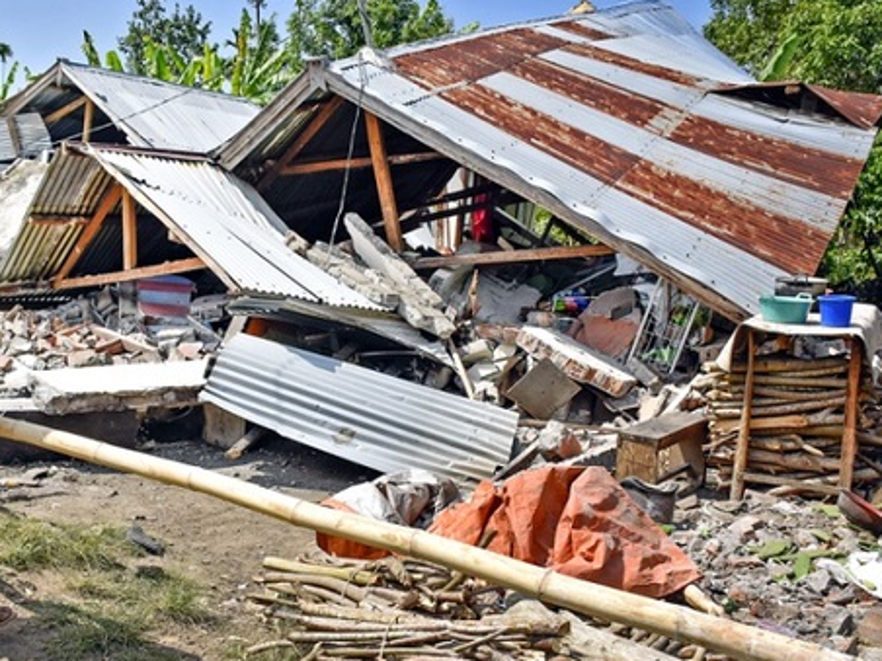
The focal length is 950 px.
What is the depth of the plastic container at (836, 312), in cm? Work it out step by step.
Edges: (817, 301), (855, 300)
True span ≈ 25.7 cm
Span in pixels = √((855 − 817)² + (301 − 300)²) = 38 px
Distance = focal length × true span / span in pixels = 950 × 25.7 / 38 = 642.5 cm
